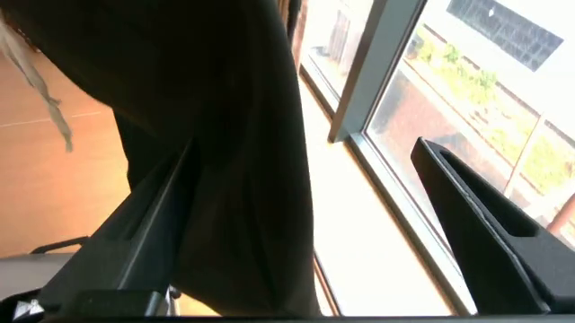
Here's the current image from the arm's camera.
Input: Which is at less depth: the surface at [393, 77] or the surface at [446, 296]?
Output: the surface at [446, 296]
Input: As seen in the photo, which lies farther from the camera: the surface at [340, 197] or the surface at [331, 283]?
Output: the surface at [340, 197]
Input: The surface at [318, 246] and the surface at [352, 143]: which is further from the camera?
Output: the surface at [352, 143]
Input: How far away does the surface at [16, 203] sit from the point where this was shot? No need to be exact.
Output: 110 centimeters
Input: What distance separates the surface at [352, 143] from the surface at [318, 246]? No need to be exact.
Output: 59 centimeters
